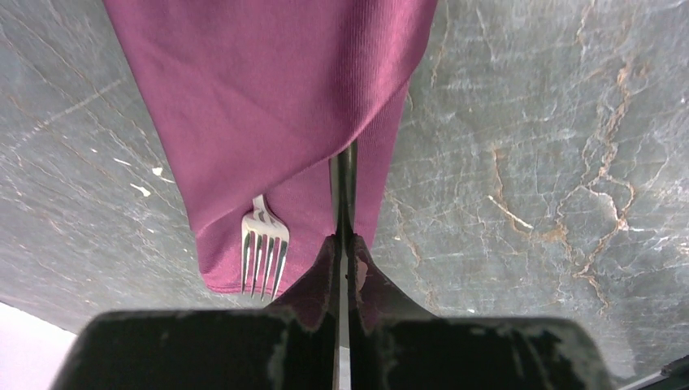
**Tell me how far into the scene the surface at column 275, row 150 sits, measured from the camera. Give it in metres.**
Roughly 0.131 m.

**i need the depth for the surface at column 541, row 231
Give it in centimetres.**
Roughly 16.9 cm.

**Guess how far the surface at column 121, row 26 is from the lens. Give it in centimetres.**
Roughly 10.3 cm.

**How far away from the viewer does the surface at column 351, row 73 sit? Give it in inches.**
Roughly 4.0 in.

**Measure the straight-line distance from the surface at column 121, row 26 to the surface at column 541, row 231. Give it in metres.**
Roughly 0.186 m.

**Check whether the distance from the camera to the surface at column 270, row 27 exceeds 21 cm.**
No.

